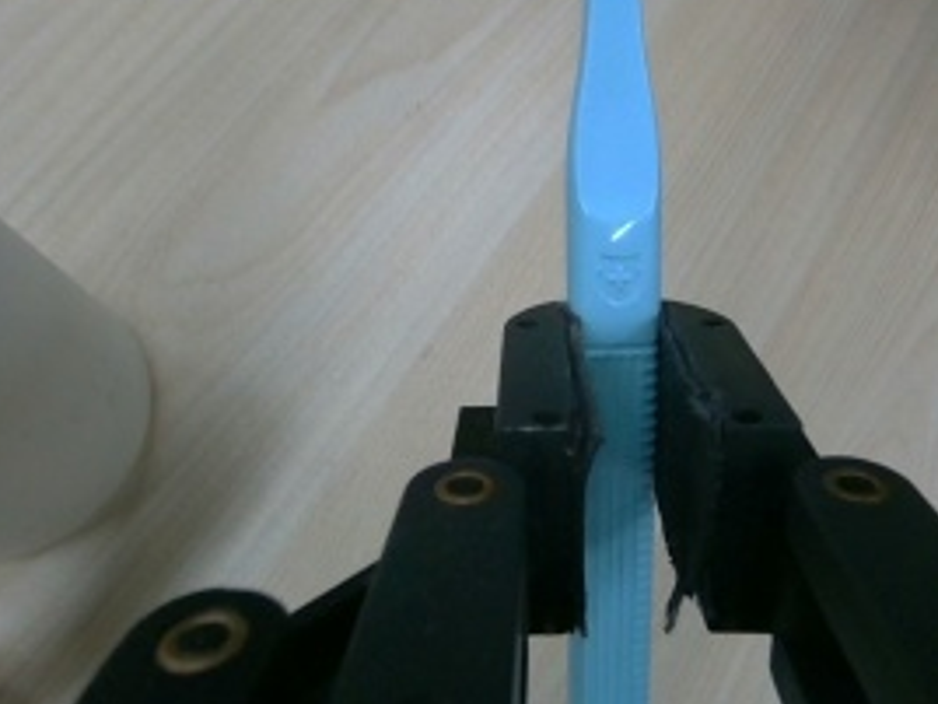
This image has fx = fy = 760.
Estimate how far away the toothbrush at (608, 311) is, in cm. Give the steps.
Real span ~ 1.1 cm
Opposite edges: (572, 311), (659, 311)
Apparent span = 659 - 572 = 87 px
Depth = focal length * real span / apparent span = 760 * 1.1 / 87 = 9.6 cm
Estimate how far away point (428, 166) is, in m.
0.23
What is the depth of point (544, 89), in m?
0.24
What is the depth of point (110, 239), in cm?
21.3
